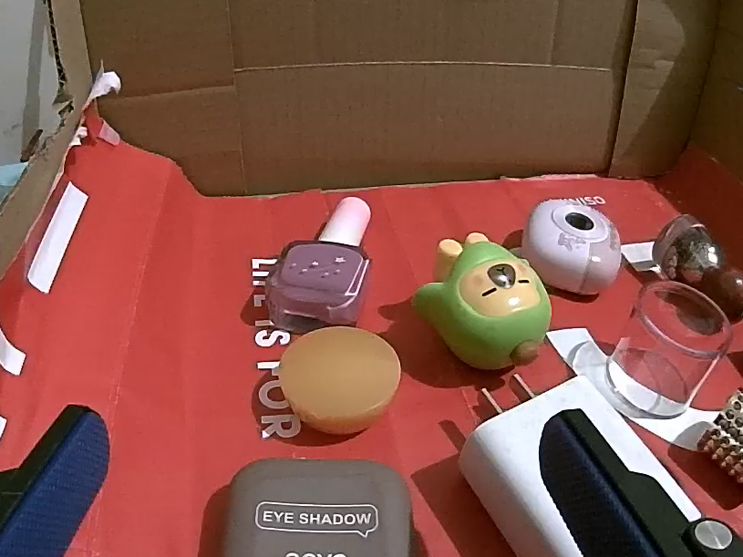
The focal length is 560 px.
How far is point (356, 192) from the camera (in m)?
0.286
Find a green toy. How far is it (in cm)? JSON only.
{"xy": [485, 303], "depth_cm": 17.1}
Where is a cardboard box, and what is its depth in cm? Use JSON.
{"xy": [343, 52], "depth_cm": 25.2}
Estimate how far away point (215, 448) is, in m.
0.164
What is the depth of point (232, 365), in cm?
19.4
